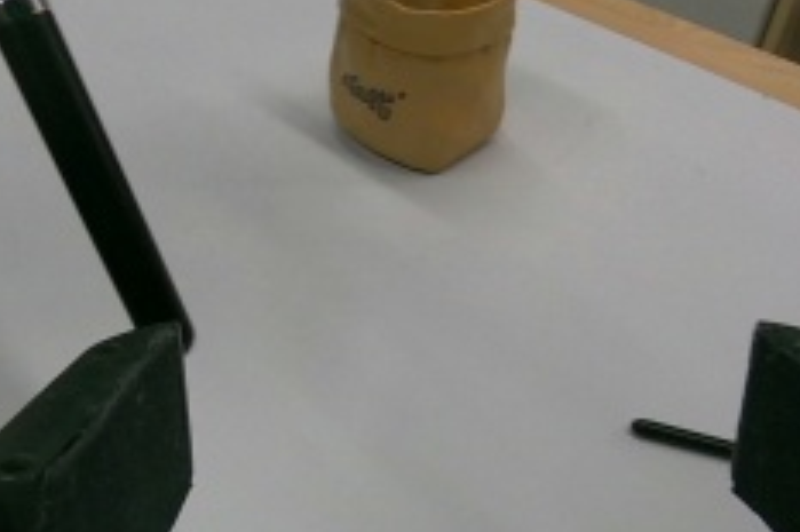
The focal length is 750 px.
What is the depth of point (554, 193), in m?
0.341
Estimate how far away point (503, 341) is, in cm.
27.7
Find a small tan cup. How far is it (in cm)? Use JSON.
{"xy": [420, 42], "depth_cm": 30.3}
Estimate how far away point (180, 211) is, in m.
0.325
